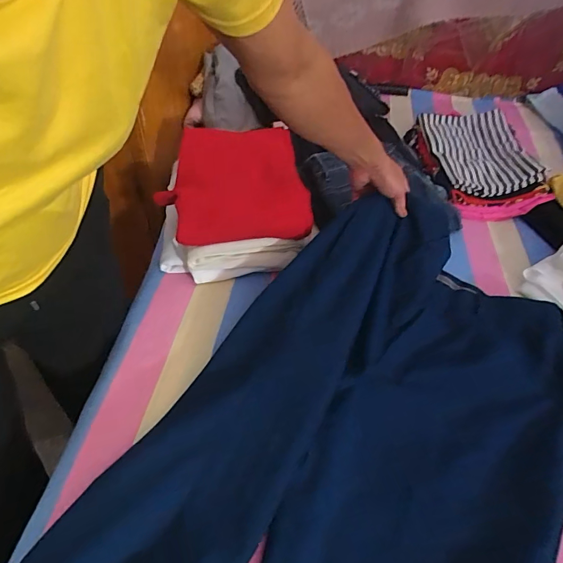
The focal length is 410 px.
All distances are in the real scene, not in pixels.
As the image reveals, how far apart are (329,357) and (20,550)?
0.371 metres

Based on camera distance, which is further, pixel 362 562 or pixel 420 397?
pixel 420 397

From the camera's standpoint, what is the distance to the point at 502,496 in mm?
449

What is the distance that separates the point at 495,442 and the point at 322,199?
44.4 cm

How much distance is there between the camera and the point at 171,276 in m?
0.624

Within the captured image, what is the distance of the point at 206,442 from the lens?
0.443 metres

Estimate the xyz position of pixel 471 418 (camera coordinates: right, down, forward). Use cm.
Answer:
(23.4, 16.9, 50.5)

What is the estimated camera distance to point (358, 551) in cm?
40.8

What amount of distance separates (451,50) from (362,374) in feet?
2.851

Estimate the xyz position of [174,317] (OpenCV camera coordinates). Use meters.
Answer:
(-0.153, 0.051, 0.583)

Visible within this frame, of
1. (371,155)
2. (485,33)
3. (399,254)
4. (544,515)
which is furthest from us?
(485,33)

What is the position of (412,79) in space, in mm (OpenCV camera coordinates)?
(333, -515, 1045)

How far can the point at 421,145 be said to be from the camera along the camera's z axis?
33.63 inches

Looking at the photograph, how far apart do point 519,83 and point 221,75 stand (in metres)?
0.706

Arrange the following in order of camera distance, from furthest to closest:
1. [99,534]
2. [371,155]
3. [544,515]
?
1. [371,155]
2. [544,515]
3. [99,534]

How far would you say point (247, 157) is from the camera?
0.656 m

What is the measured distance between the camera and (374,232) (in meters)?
0.595

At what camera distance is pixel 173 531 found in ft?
1.289

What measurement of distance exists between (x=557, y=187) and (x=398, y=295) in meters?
0.420

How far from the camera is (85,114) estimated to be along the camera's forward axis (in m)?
0.236

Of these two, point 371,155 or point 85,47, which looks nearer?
point 85,47

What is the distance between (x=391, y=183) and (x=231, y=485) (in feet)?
1.432

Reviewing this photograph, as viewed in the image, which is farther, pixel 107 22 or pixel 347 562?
pixel 347 562
